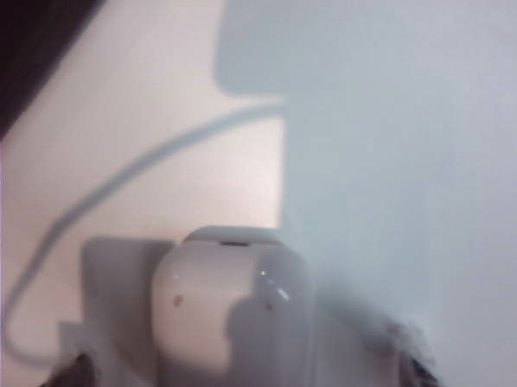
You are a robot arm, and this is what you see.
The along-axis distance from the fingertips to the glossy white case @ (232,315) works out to 0.6 centimetres.
